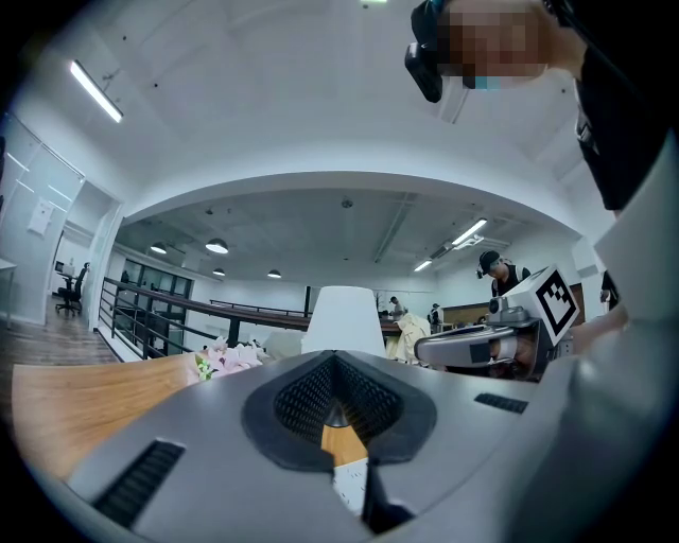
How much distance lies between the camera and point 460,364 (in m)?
0.119

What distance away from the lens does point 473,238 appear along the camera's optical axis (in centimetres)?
310.8

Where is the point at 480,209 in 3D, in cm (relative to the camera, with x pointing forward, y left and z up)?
(271.0, -314.4, 139.5)

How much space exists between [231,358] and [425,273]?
20.894 feet

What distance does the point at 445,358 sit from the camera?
130 mm

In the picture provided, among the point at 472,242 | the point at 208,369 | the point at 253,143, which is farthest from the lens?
the point at 472,242

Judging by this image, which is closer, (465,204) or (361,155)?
(361,155)

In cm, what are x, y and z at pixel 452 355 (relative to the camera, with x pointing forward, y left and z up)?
(12.6, -11.2, -8.1)

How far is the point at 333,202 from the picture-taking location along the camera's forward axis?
311.7cm

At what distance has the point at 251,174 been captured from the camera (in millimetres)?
1267

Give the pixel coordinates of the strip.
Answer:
[347, 483]

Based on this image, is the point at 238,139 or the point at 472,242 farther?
the point at 472,242

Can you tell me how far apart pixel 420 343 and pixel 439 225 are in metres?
4.331

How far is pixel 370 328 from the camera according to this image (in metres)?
0.346

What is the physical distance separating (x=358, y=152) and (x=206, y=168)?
180.6 centimetres

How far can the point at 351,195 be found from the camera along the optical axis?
2910 millimetres

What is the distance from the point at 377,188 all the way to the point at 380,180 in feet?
0.287

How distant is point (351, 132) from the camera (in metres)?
1.361
